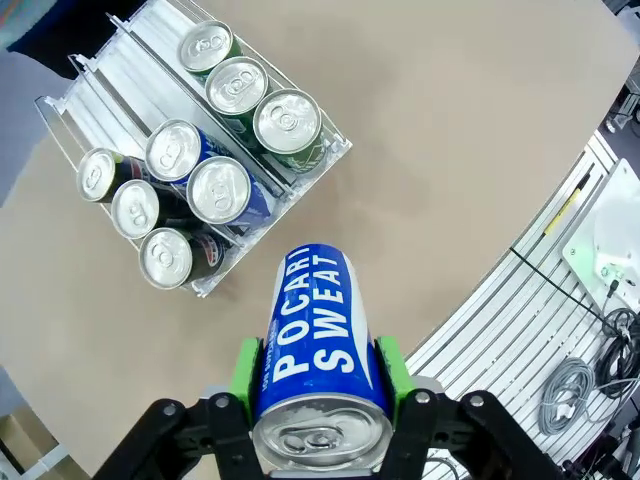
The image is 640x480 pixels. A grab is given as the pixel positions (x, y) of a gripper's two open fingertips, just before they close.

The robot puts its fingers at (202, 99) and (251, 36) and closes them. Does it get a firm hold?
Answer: Yes

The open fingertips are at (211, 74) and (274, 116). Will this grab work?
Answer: No

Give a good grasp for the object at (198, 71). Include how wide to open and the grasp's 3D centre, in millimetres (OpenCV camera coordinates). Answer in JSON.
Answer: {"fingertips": [[215, 127], [276, 69]], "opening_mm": 74, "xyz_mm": [-65, -126, 290]}

